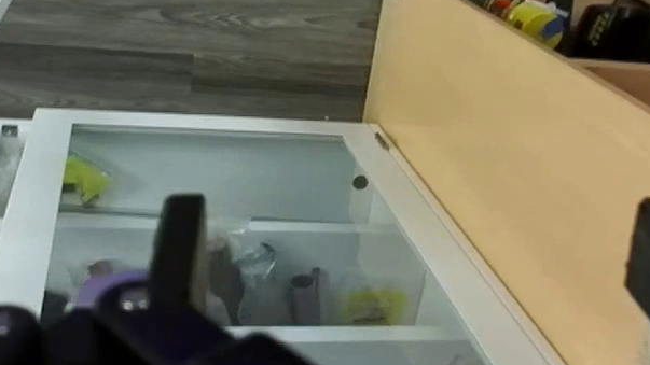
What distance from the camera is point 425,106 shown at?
131.0 cm

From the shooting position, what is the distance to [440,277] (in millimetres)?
1049

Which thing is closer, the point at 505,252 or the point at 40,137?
the point at 505,252

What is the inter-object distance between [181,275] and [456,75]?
3.647 ft

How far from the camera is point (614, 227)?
0.830 meters

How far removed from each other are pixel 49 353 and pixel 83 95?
1.391 meters

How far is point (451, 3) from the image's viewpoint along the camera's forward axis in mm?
1217

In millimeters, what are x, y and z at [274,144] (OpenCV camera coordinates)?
(-92, -68, 1410)

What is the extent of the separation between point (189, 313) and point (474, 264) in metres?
0.997

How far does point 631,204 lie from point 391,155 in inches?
24.68

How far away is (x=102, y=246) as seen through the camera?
110.9 cm

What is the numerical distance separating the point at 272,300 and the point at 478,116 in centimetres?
39.8

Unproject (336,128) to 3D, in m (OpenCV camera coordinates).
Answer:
(0.021, -0.101, 1.471)

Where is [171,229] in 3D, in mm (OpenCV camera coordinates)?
(-27, 8, 138)

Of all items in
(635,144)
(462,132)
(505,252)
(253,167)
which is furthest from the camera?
(253,167)

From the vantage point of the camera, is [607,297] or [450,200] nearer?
[607,297]

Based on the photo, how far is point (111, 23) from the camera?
1378mm

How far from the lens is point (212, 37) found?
4.705 ft

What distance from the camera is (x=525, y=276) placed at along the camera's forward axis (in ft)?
3.273

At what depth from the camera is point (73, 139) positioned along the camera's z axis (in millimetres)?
1312

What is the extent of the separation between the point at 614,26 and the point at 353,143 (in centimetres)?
49.6

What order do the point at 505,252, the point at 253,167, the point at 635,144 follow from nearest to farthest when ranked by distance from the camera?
the point at 635,144
the point at 505,252
the point at 253,167
